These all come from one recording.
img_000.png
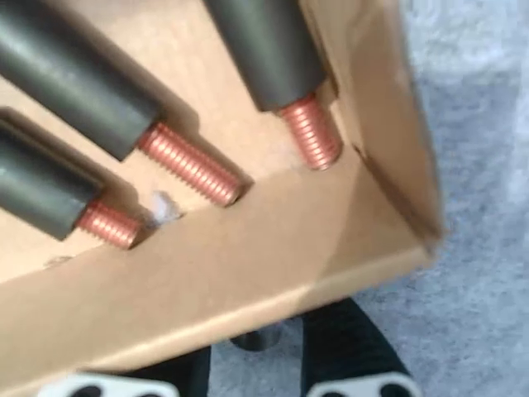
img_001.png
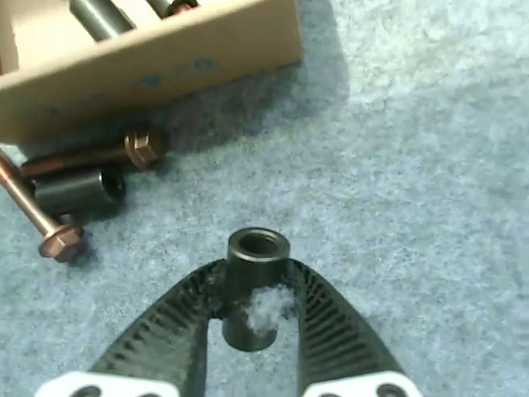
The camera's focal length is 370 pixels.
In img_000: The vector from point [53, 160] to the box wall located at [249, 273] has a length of 2in.
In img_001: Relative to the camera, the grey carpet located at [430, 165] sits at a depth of 6in.
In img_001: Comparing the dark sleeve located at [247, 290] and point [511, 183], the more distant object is point [511, 183].
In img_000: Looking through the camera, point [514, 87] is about 4in away.
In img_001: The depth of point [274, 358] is 6in.
